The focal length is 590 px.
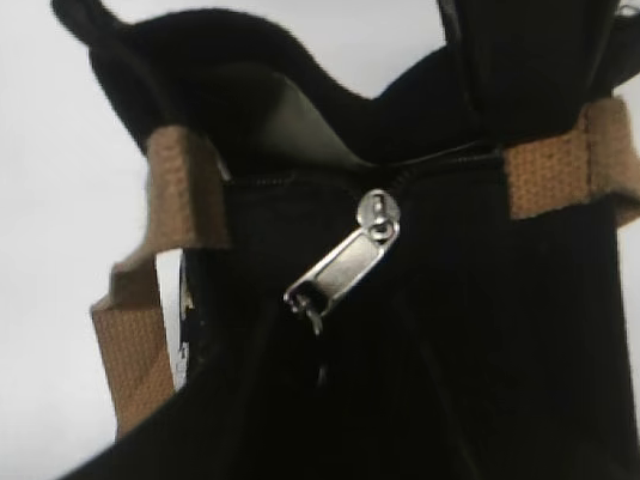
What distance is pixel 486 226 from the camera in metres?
0.124

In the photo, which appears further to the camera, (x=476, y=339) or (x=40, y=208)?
(x=40, y=208)

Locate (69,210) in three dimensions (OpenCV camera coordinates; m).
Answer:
(-0.131, -0.016, 0.317)

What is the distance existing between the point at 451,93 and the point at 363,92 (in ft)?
0.769

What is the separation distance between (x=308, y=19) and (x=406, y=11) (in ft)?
0.201

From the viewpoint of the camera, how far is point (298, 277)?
120 mm

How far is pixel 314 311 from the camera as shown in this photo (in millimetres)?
117

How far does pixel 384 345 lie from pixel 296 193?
0.117ft

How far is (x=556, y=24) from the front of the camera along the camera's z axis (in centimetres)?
10.2

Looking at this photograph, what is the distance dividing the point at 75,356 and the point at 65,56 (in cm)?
16.5

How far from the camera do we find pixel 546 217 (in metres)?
0.122

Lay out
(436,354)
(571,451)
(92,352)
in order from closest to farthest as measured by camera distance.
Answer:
(571,451) → (436,354) → (92,352)

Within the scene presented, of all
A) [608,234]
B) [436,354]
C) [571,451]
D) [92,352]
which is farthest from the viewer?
[92,352]

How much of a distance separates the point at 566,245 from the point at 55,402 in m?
0.263

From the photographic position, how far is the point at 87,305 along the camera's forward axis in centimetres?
30.7

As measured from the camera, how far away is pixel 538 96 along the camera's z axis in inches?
4.47

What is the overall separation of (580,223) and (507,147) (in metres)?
0.022

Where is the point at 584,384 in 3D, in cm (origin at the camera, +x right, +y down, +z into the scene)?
(5.3, 2.9, 11.7)

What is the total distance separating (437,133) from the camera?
12.3 cm

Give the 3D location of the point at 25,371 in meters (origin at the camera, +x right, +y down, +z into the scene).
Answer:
(-0.144, 0.064, 0.298)

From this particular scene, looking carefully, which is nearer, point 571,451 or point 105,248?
point 571,451

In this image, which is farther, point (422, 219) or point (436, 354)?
point (422, 219)

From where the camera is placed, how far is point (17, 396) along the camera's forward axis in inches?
11.63
